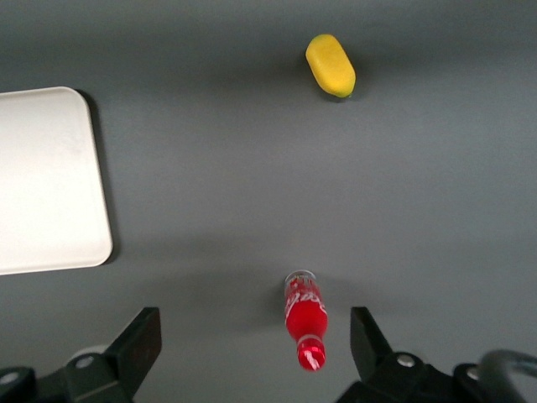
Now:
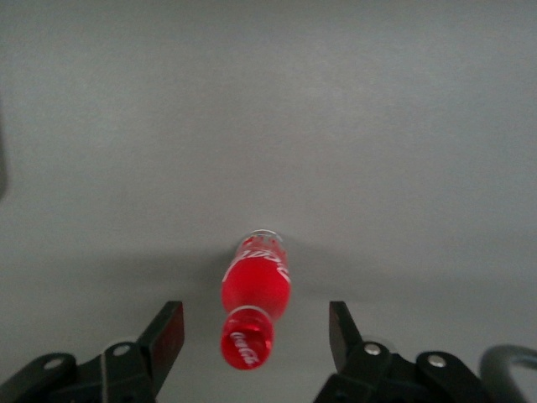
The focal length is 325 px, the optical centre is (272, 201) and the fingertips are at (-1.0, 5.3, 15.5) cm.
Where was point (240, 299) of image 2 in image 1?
[302, 330]
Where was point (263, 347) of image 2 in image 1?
[321, 358]
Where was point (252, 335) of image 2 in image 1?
[315, 352]
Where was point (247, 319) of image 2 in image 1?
[311, 344]
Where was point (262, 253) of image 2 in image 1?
[308, 295]
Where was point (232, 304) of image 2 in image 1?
[298, 334]
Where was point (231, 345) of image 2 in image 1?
[305, 359]
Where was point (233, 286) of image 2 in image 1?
[296, 322]
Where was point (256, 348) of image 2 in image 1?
[317, 359]
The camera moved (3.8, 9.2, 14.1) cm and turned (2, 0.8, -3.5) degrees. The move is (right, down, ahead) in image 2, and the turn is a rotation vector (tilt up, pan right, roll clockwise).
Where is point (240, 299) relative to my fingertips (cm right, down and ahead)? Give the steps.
In image 1: (302, 330)
Lens distortion: small
Corrected for the turn = (302, 330) rotated by (-2, -0.8, 3.5) degrees = (289, 345)
Parallax in x = 289 − 240 = 49 px
Pixels from centre = 289 − 272 = 17 px
Depth = (focal length × move right − pixels from centre × move ahead) / parallax = (325 × 3.8 − 17 × 14.1) / 49 = (1235 − 239.7) / 49 = 995.3 / 49 = 20.3 cm
Right of the camera = (x − centre x) × depth / focal length = (240 − 272) × 20.3 / 325 = -2.0 cm
Down from the camera = (y − centre y) × depth / focal length = (299 − 201) × 20.3 / 325 = 6.1 cm
Offset = (right, down, depth) − fingertips = (-2.0, 6.1, 20.3) − (-1.0, 5.3, 15.5) = (-1.0, 0.8, 4.8) cm
Would closing now pinch that exact spot? no
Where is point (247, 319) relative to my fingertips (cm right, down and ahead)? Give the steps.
In image 1: (311, 344)
Lens distortion: small
Corrected for the turn = (311, 344) rotated by (-2, -0.8, 3.5) degrees = (298, 360)
Parallax in x = 298 − 247 = 51 px
Pixels from centre = 298 − 272 = 26 px
Depth = (focal length × move right − pixels from centre × move ahead) / parallax = (325 × 3.8 − 26 × 14.1) / 51 = (1235 − 366.6) / 51 = 868.4 / 51 = 17.0 cm
Right of the camera = (x − centre x) × depth / focal length = (247 − 272) × 17.0 / 325 = -1.3 cm
Down from the camera = (y − centre y) × depth / focal length = (319 − 201) × 17.0 / 325 = 6.2 cm
Offset = (right, down, depth) − fingertips = (-1.3, 6.2, 17.0) − (-1.0, 5.3, 15.5) = (-0.3, 0.9, 1.5) cm
Would closing now pinch that exact spot? maybe
